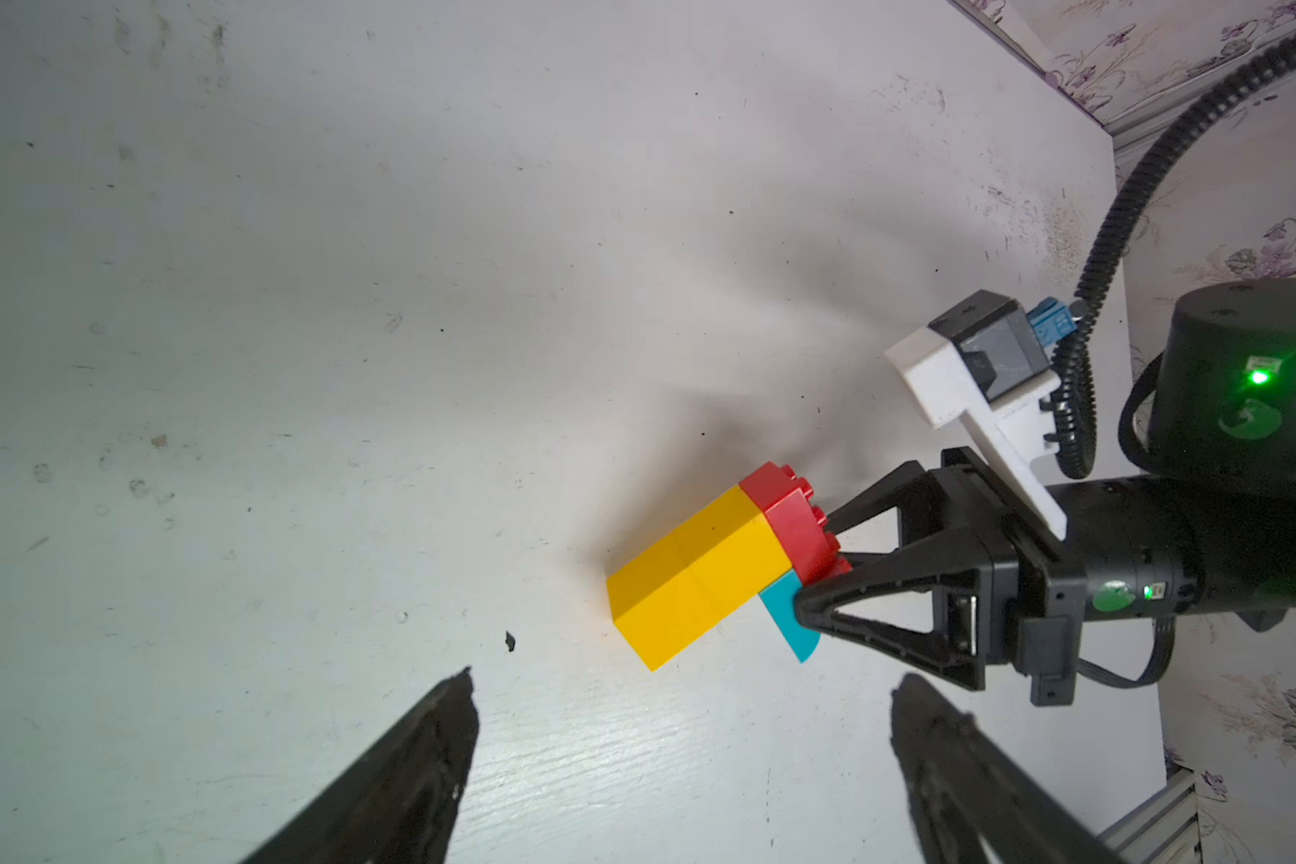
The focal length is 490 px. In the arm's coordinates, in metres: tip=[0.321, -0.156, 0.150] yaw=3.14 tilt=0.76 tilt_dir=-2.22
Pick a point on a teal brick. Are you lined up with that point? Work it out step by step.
Teal brick: pixel (780, 606)
Spot straight below the gripper: (528, 580)
Error right in the picture ≈ 0.111 m
Error up in the picture ≈ -0.015 m
Picture right, in the arm's axes = (cos(yaw), sin(yaw)) = (cos(3.14), sin(3.14)) = (-1.000, 0.002)
Picture up, in the arm's axes = (-sin(yaw), cos(yaw)) = (-0.002, -1.000)
Move = error right × picture right + error up × picture up = 0.111 × (-1.000, 0.002) + (-0.015) × (-0.002, -1.000) = (-0.111, 0.015) m
New position = tip + move = (0.321, -0.156) + (-0.111, 0.015) = (0.210, -0.141) m
Distance to move = √((-0.111)² + 0.015²) = 0.112 m
Lined up (within 0.02 m)? 0.112 ≥ 0.02, so no
